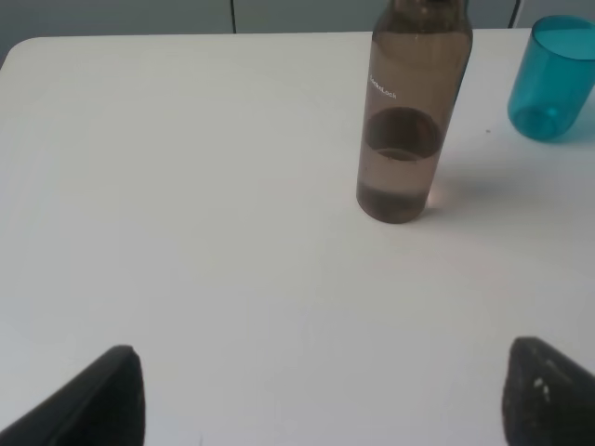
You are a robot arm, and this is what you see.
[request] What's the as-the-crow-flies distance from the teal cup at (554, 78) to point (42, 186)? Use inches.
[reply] approximately 17.6 in
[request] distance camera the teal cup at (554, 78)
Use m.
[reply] approximately 0.489 m
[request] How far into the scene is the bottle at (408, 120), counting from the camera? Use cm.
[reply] approximately 39.0 cm
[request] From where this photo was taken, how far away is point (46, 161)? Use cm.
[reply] approximately 50.6 cm
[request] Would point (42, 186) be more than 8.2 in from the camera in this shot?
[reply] yes
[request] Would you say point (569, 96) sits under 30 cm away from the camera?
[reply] no
